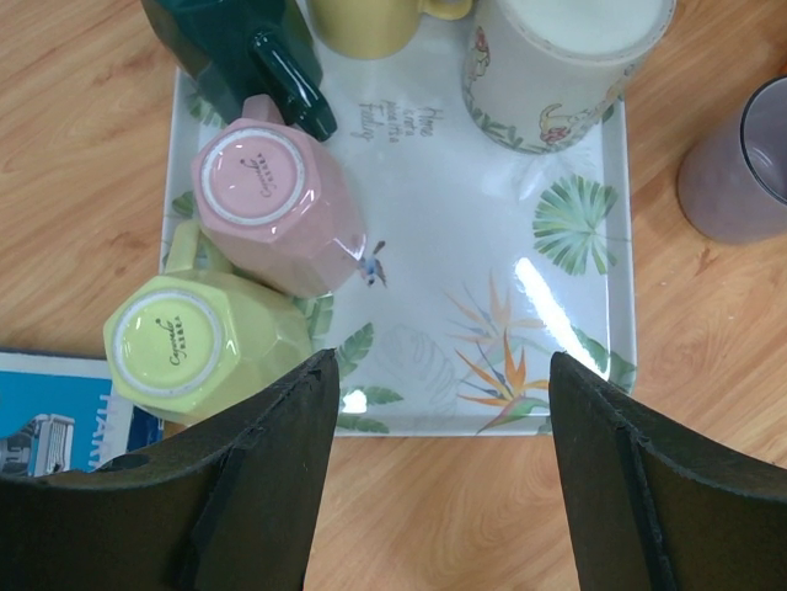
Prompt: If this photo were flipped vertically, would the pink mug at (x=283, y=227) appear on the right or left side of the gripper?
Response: left

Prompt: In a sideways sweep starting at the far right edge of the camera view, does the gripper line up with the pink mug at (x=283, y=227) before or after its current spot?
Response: after

